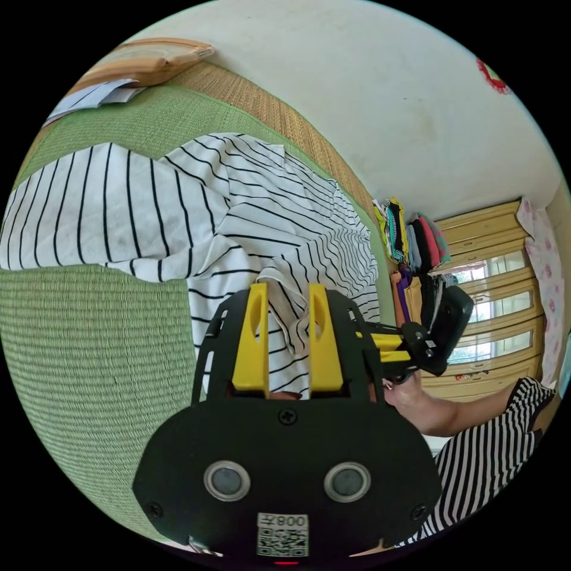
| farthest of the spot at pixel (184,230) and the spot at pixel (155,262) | the spot at pixel (184,230) |
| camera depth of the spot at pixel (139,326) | 0.116 meters |
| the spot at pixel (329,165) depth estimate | 0.519 meters |
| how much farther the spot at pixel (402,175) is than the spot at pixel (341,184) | 0.206 meters |
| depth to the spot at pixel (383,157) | 0.658 meters |
